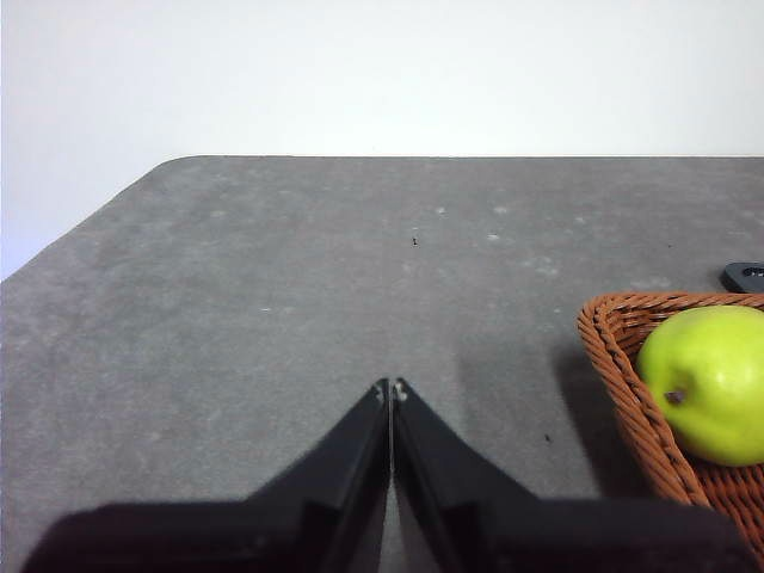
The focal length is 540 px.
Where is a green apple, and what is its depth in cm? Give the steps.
Position in the image: (701, 361)
Opposite edges: (700, 308), (700, 456)
Size in pixels = 456 - 308 = 148 px
Real size: about 6.8 cm
Distance from the camera = focal length * real size / size in pixels = 540 * 6.8 / 148 = 24.8 cm
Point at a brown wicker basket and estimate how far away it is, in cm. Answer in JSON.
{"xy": [616, 321], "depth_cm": 29.3}
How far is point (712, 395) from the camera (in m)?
0.228
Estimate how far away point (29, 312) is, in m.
0.414
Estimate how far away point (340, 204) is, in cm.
60.3
